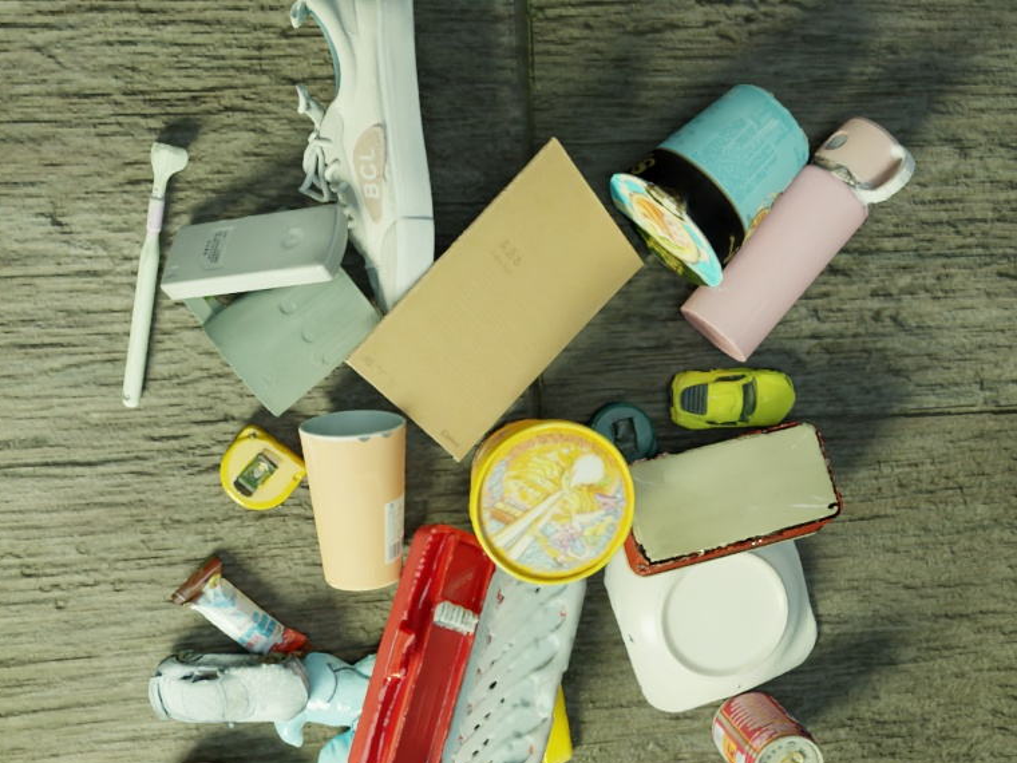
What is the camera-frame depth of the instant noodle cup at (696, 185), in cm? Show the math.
Edge pixels: (645, 245), (800, 126)
True size across the line of sight: about 14.4 cm
Apparent size = sqrt((800 - 645)^2 + (245 - 126)^2) = 195 px
Focal length: about 1230 px
Distance from the camera = focal length * true size / apparent size = 1230 * 14.4 / 195 = 90.8 cm
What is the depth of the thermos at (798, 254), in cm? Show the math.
Edge pixels: (892, 134), (707, 339)
True size across the line of sight: about 21.0 cm
Apparent size = sqrt((892 - 707)^2 + (339 - 134)^2) = 276 px
Distance from the camera = focal length * true size / apparent size = 1230 * 21.0 / 276 = 93.6 cm
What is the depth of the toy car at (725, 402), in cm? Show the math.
Edge pixels: (670, 401), (795, 396)
True size across the line of sight: about 9.9 cm
Apparent size = sqrt((795 - 670)^2 + (401 - 396)^2) = 125 px
Distance from the camera = focal length * true size / apparent size = 1230 * 9.9 / 125 = 97.4 cm
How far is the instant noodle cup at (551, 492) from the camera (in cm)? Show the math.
Edge pixels: (469, 501), (634, 501)
True size across the line of sight: about 12.4 cm
Apparent size = 634 - 469 = 165 px
Distance from the camera = focal length * true size / apparent size = 1230 * 12.4 / 165 = 92.4 cm
